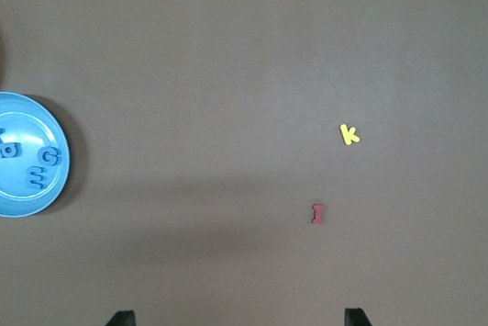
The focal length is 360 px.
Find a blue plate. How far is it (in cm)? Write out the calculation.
Location: (18, 147)
Edges: (19, 95), (19, 216)
Size in the image = 216 - 95 = 121 px
Actual size ≈ 19.2 cm
Distance from the camera = focal length × actual size / size in the image = 360 × 19.2 / 121 = 57.1 cm
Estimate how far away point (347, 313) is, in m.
0.15
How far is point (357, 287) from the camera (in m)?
0.59
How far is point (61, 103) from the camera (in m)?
0.57
